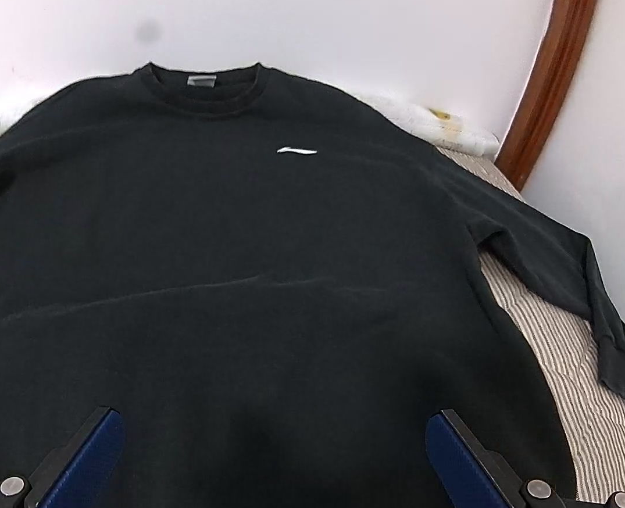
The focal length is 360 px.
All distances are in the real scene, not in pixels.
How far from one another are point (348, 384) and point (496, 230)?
0.706 feet

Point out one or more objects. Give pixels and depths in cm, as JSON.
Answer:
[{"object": "sweatshirt", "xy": [210, 272], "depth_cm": 24.4}]

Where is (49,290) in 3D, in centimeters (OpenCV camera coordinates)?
(-18.4, 2.0, 20.6)

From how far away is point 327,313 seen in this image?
0.23 m

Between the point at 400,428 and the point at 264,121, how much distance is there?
393mm

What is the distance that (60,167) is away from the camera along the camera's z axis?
0.31m

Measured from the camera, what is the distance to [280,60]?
0.48m

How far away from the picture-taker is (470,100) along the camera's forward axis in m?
0.56

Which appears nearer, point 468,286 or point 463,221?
point 468,286

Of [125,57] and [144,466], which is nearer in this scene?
[144,466]

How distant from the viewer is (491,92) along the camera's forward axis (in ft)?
1.82

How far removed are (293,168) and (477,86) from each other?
1.354ft

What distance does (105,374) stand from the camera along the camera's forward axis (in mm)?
172

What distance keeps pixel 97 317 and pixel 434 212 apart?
11.91 inches

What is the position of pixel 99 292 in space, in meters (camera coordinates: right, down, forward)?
(-0.143, 0.022, 0.213)

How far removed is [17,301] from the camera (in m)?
0.19

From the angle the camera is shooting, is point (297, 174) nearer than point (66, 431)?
No

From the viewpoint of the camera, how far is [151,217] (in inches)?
10.97
